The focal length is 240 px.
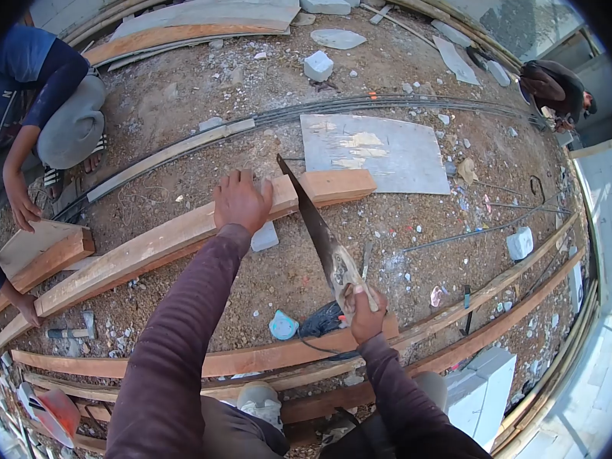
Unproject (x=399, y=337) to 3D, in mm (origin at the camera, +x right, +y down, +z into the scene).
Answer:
(257, 287, 554)

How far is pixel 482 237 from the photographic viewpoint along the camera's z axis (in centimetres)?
72.7

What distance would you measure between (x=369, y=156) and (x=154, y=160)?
0.645m

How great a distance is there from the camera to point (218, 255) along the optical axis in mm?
323

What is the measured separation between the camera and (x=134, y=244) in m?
0.414

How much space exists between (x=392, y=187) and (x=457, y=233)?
11.79 inches

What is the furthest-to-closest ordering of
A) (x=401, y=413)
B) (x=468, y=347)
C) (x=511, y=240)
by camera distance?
(x=511, y=240)
(x=468, y=347)
(x=401, y=413)

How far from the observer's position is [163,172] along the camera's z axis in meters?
0.587

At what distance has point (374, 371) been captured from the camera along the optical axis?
0.346 metres

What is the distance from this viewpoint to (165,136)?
2.008 feet

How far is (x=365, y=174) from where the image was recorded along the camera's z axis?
22.18 inches

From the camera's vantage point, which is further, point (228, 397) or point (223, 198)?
point (228, 397)

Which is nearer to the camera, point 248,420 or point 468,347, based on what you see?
point 248,420

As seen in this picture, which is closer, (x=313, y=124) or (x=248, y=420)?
(x=248, y=420)

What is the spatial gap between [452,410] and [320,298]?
0.564 m

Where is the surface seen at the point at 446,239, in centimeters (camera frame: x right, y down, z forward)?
(47.1, 2.5, 69.1)

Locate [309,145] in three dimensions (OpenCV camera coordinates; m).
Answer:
(0.011, -0.240, 0.642)

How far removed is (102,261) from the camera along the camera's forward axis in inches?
15.66

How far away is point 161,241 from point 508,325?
1.158 meters

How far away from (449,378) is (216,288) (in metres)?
0.779

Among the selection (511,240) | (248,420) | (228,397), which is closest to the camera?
(248,420)

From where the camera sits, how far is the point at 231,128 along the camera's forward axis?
0.619 meters

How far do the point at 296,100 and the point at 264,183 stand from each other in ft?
1.400
